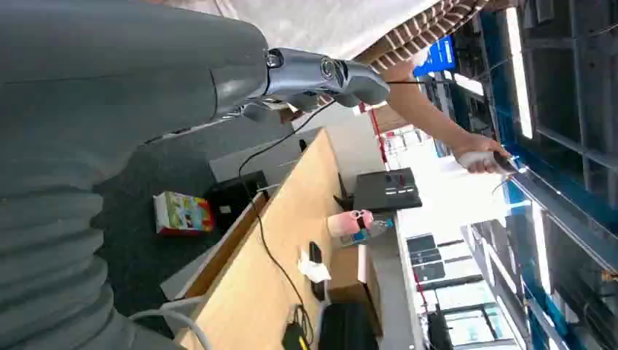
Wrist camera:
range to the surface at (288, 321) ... 60.6 cm
